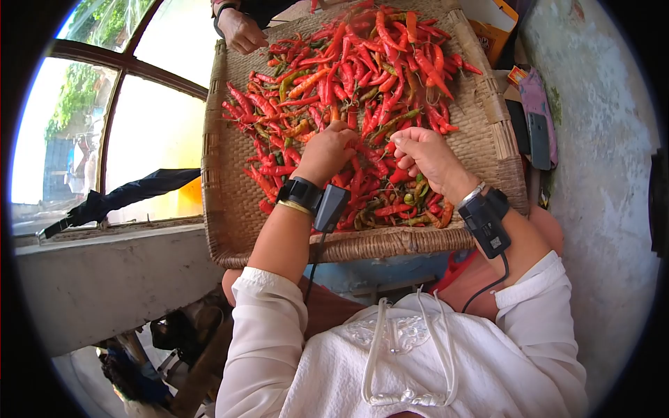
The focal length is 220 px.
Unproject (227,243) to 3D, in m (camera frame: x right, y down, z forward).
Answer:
(-0.221, 0.080, 0.378)

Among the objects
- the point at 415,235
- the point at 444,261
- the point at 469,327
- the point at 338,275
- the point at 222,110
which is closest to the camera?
the point at 469,327

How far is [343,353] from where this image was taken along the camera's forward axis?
21.2cm

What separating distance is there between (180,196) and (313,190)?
830mm

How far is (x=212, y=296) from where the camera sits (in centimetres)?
67.4

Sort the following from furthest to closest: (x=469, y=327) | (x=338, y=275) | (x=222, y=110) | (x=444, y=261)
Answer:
1. (x=338, y=275)
2. (x=444, y=261)
3. (x=222, y=110)
4. (x=469, y=327)

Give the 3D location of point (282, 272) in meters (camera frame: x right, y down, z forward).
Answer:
(-0.079, 0.096, 0.280)

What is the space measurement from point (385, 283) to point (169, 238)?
748 mm

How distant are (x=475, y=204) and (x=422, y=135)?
0.132m

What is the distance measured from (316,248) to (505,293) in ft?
0.938

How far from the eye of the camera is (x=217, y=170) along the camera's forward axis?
1.298 ft

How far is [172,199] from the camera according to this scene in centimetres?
76.6

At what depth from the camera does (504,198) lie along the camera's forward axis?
20.6 centimetres

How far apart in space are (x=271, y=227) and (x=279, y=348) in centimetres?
16.4

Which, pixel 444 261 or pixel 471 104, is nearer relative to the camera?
pixel 471 104

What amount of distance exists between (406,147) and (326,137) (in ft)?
0.421

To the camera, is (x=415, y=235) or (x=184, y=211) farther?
(x=184, y=211)

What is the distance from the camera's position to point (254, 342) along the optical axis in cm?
19.4

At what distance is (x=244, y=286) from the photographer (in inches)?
9.91

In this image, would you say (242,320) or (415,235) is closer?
(242,320)

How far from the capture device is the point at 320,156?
32.3 cm

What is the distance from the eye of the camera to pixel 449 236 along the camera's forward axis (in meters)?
0.274

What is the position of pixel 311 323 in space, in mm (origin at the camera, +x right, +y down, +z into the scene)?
(-55, 235, 368)
